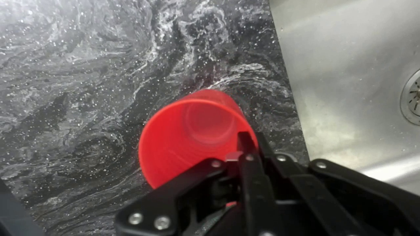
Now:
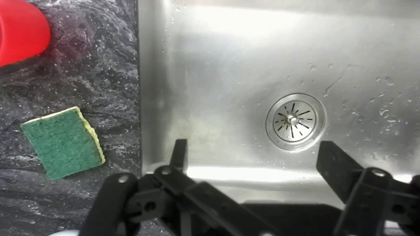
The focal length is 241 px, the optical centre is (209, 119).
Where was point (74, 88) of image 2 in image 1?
hidden
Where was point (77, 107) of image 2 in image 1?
hidden
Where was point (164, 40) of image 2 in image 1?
hidden
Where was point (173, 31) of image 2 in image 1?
hidden
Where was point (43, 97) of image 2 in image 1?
hidden
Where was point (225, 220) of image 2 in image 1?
on the gripper
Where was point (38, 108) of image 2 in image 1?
hidden
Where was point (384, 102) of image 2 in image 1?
out of view
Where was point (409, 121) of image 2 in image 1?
out of view
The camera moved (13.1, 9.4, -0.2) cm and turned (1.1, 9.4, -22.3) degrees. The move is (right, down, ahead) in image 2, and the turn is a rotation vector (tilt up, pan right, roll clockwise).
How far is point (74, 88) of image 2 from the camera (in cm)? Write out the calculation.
Match in image 1: hidden, so can't triangulate
Depth ≈ 28.6 cm
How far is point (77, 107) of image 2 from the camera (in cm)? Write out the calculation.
Match in image 1: hidden, so can't triangulate
Depth ≈ 28.6 cm
